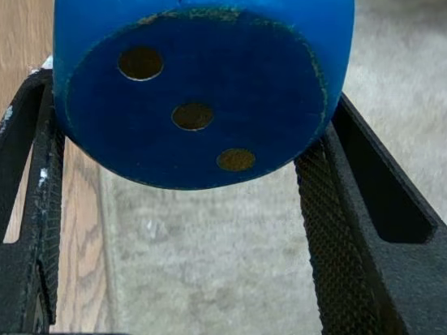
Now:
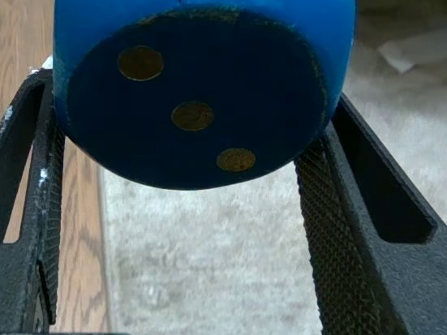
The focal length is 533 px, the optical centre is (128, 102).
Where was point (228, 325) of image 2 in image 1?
[228, 259]
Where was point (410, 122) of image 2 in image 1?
[429, 41]
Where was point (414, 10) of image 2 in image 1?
out of view
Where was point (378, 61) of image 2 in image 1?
out of view
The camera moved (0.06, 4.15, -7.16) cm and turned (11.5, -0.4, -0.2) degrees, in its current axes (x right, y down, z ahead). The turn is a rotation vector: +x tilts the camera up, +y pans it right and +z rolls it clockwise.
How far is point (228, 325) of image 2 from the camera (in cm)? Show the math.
In image 1: (228, 259)
Lens distortion: small
With the camera's turn undone = (228, 259) rotated by (-11.5, 0.4, 0.2) degrees = (240, 385)
Shift in y = 385 - 325 = 60 px
Pixels from centre = 385 - 102 = 283 px
Depth = (focal length * move down - pixels from centre * move ahead) / shift = (533 * 4.15 - 283 * (-7.16)) / 60 = (2211.95 - (-2026.28)) / 60 = 4238.23 / 60 = 70.6 cm
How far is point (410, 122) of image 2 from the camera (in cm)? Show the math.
In image 1: (429, 41)
Lens distortion: small
With the camera's turn undone = (429, 41) rotated by (-11.5, 0.4, 0.2) degrees = (433, 149)
Shift in y = 149 - 122 = 27 px
Pixels from centre = 149 - 102 = 47 px
Depth = (focal length * move down - pixels from centre * move ahead) / shift = (533 * 4.15 - 47 * (-7.16)) / 27 = (2211.95 - (-336.52)) / 27 = 2548.47 / 27 = 94.4 cm
